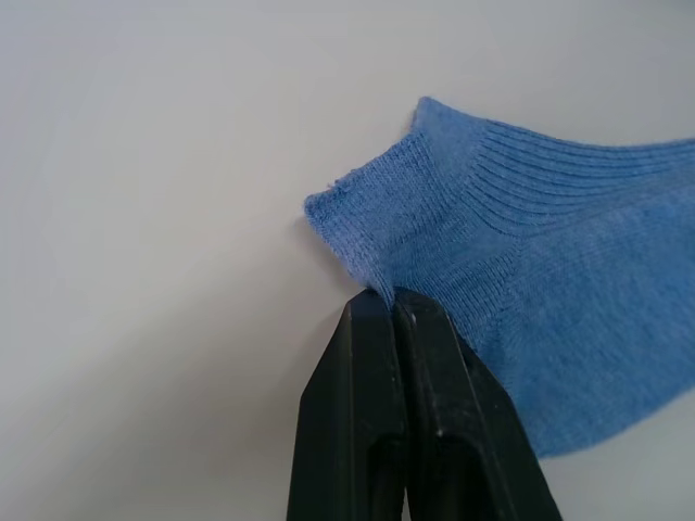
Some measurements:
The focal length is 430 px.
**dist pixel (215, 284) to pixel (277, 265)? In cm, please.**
1.5 cm

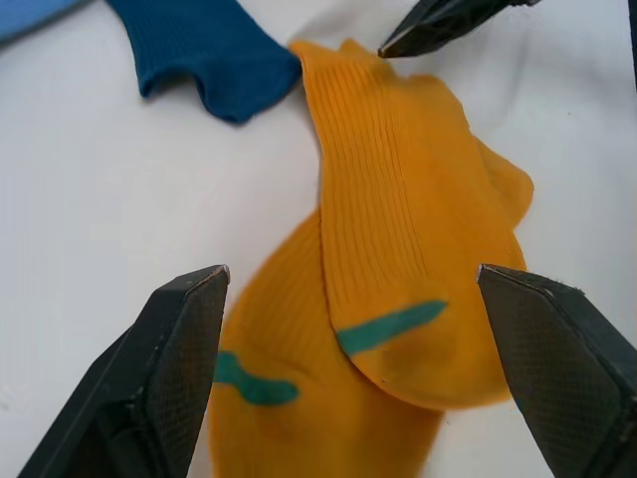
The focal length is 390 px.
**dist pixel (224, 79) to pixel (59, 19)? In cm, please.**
11.5 cm

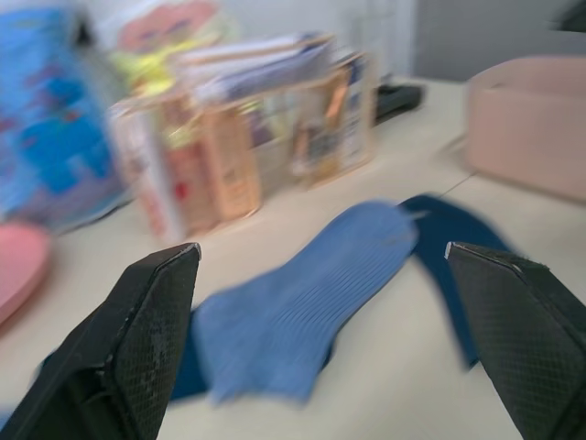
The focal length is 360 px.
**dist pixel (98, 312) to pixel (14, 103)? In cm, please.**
42.3 cm

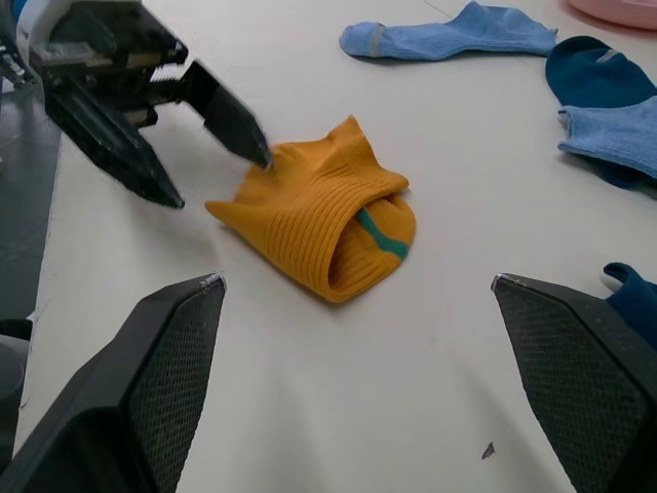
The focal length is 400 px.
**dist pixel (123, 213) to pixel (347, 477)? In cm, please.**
18.4 cm

